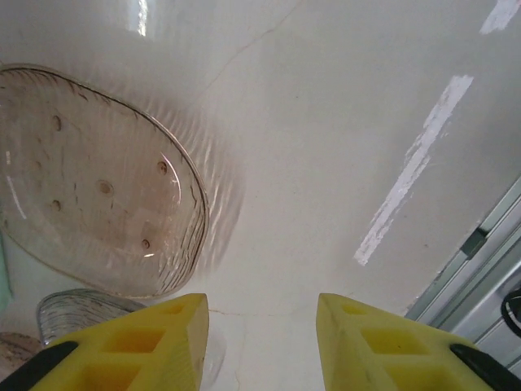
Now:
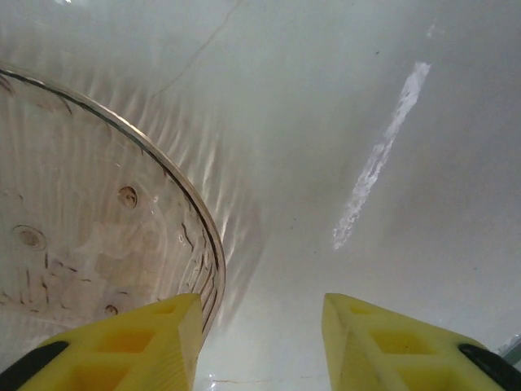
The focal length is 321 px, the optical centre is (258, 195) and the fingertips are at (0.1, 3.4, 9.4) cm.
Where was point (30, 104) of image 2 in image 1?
[117, 112]
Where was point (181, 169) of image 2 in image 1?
[191, 155]
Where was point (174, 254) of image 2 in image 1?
[185, 206]
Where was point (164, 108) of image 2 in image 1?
[185, 119]
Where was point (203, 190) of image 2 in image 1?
[204, 167]
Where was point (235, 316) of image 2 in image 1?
[223, 257]
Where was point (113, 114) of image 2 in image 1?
[157, 122]
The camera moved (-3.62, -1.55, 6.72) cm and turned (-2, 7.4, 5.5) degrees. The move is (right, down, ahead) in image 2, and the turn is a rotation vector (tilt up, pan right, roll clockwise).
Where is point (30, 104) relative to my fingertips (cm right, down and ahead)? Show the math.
Match in image 1: (117, 112)
Lens distortion: small
With the camera's turn undone = (117, 112) rotated by (2, -7.4, -5.5) degrees = (54, 111)
Shift in x = 54 − 30 = 24 px
Pixels from centre = 54 − 258 = -204 px
Depth = (focal length × move right − pixels from centre × move ahead) / shift = (321 × (-3.62) − (-204) × 6.72) / 24 = (-1162.02 − (-1370.88)) / 24 = 208.86 / 24 = 8.7 cm
Right of the camera = (x − centre x) × depth / focal length = (30 − 258) × 8.7 / 321 = -6.2 cm
Down from the camera = (y − centre y) × depth / focal length = (104 − 195) × 8.7 / 321 = -2.5 cm
From the fingertips = (right, down, depth) − fingertips = (-6.2, -2.5, 8.7) − (0.1, 3.4, 9.4) = (-6.3, -5.9, -0.7) cm
Would closing now pinch that exact spot? no
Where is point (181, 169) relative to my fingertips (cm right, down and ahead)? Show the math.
Match in image 1: (191, 155)
Lens distortion: small
With the camera's turn undone = (191, 155) rotated by (2, -7.4, -5.5) degrees = (142, 151)
Shift in x = 142 − 181 = -39 px
Pixels from centre = 142 − 258 = -116 px
Depth = (focal length × move right − pixels from centre × move ahead) / shift = (321 × (-3.62) − (-116) × 6.72) / (-39) = (-1162.02 − (-779.52)) / (-39) = -382.5 / (-39) = 9.8 cm
Right of the camera = (x − centre x) × depth / focal length = (181 − 258) × 9.8 / 321 = -2.4 cm
Down from the camera = (y − centre y) × depth / focal length = (169 − 195) × 9.8 / 321 = -0.8 cm
From the fingertips = (right, down, depth) − fingertips = (-2.4, -0.8, 9.8) − (0.1, 3.4, 9.4) = (-2.5, -4.2, 0.4) cm
Would closing now pinch that exact spot? no
